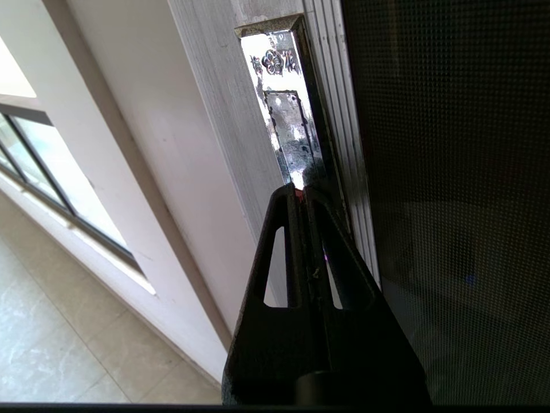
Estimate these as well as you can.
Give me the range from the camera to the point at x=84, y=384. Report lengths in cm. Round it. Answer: About 177 cm from the camera.
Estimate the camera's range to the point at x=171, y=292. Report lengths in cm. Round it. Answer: That's 118 cm.
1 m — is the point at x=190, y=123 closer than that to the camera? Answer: Yes
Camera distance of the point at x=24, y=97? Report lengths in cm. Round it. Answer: About 143 cm.
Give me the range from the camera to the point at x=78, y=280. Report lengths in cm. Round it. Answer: Looks like 245 cm.
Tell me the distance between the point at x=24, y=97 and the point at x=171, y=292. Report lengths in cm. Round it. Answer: I get 99 cm.
